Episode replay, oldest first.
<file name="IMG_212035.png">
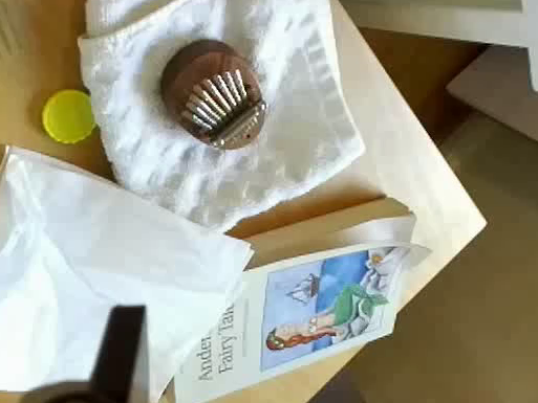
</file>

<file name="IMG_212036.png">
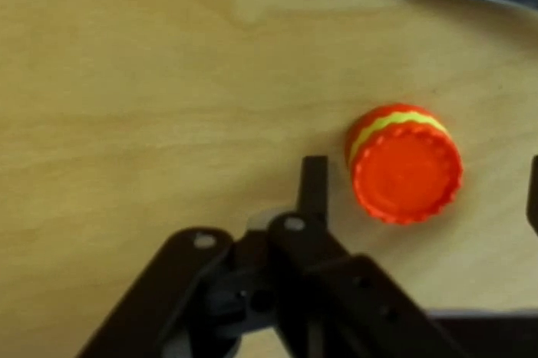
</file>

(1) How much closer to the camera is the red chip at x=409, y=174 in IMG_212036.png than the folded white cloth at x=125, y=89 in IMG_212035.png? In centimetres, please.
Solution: 27.0 centimeters
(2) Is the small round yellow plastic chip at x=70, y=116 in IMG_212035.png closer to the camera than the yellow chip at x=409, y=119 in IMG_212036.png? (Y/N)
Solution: N
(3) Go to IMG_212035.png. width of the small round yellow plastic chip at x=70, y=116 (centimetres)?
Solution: 3.0 centimeters
